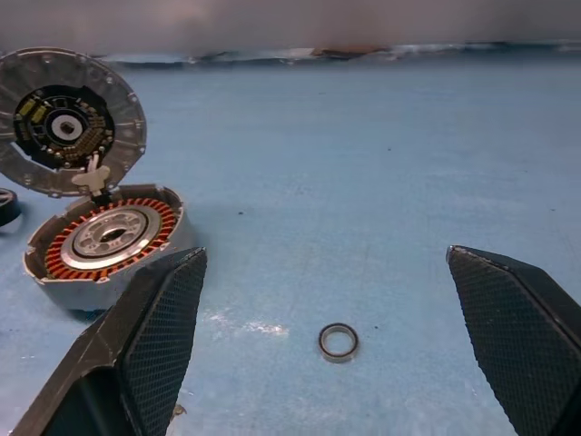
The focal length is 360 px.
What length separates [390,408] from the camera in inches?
6.21

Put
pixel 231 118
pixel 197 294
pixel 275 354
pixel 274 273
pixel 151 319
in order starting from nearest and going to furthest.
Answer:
pixel 151 319 < pixel 197 294 < pixel 275 354 < pixel 274 273 < pixel 231 118

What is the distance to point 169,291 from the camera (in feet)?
0.252

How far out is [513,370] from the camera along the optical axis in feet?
0.240

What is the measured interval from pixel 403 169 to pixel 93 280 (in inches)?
9.54

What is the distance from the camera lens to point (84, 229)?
0.236 m

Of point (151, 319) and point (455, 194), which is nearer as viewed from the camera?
point (151, 319)

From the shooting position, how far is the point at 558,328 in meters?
0.064

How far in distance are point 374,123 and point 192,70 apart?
34.3 cm

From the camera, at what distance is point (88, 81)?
0.221 meters

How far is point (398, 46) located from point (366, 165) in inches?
12.53

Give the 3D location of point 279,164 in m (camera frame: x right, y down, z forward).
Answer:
(-0.006, -0.048, 0.323)

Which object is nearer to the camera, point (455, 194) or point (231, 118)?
point (455, 194)

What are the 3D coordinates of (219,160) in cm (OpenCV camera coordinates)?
(-6.3, -5.5, 33.9)

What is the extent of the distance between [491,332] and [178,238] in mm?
183

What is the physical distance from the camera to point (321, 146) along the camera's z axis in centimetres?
34.1

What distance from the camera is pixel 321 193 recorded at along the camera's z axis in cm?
28.5
